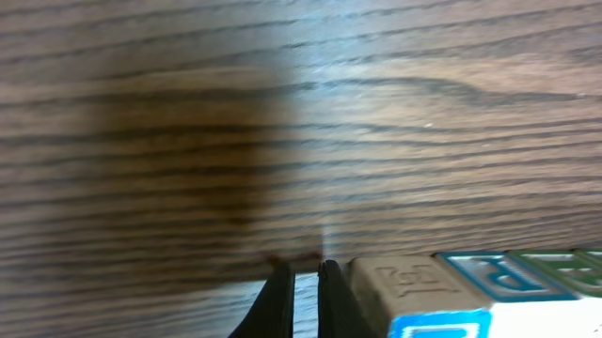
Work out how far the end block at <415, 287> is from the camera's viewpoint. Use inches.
About 3.5 inches.
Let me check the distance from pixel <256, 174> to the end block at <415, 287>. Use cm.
approx 5.8 centimetres
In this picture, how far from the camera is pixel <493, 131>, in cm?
Pixel <493, 131> sits about 10.3 centimetres away.
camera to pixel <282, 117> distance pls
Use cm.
Looks like 9.0 centimetres.
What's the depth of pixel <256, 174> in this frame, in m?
Roughly 0.092 metres.
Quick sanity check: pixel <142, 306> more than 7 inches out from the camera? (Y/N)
N
